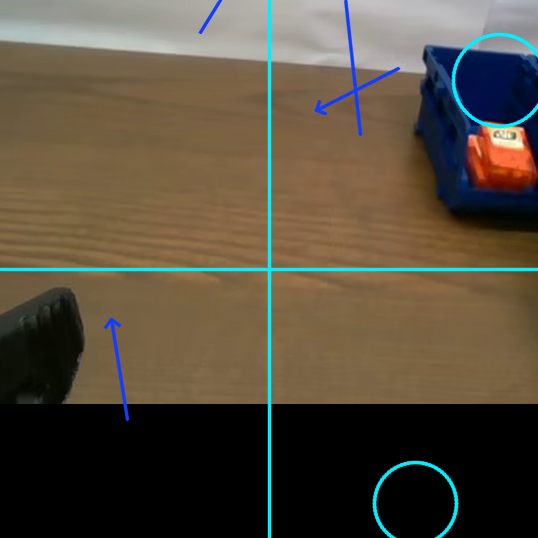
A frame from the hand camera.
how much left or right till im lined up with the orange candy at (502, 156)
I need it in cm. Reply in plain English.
For the orange candy at (502, 156): 12.5 cm right.
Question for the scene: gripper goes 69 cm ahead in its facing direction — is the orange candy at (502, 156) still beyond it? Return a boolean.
False
